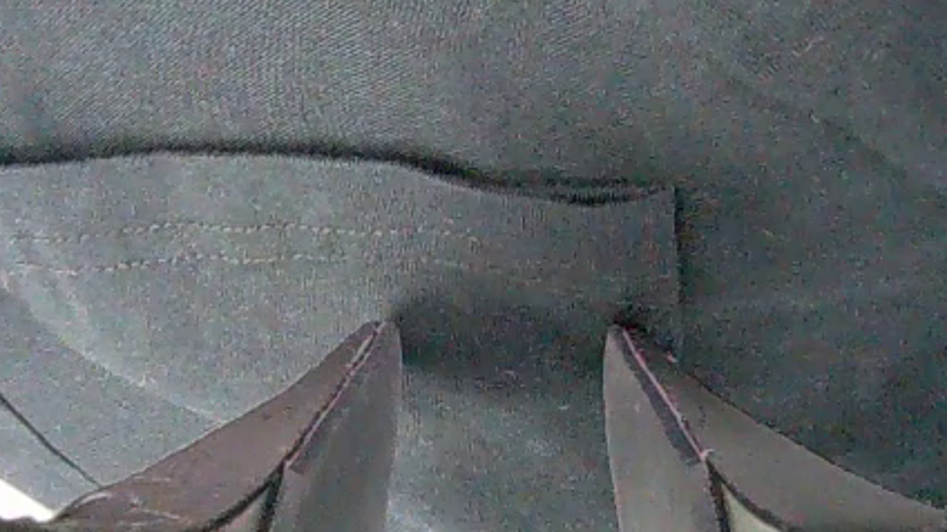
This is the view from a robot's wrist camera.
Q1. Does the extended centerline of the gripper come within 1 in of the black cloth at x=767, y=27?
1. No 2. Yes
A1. 1

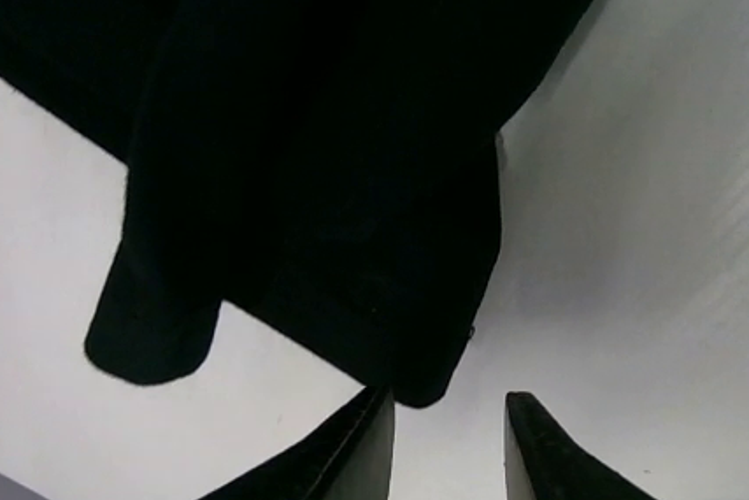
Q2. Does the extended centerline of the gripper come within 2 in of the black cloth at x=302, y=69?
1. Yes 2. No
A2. 2

